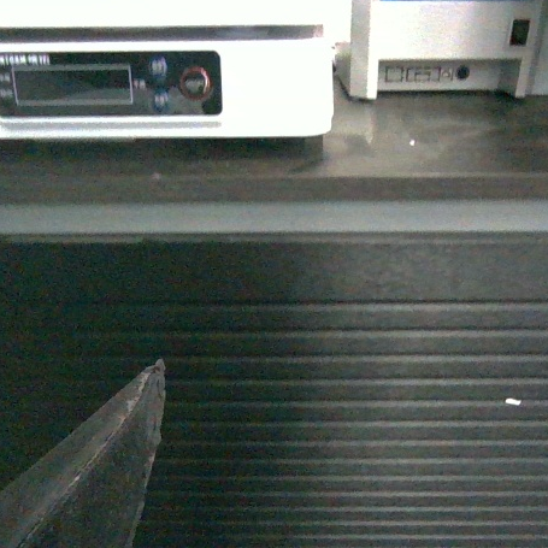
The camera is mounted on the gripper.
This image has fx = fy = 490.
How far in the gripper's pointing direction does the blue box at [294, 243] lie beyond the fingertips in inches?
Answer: I can't see the blue box here.
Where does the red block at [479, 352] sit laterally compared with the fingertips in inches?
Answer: This image doesn't seem to have a red block in it.
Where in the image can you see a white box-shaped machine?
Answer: [448, 37]
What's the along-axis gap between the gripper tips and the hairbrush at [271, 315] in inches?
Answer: I can't see the hairbrush here.
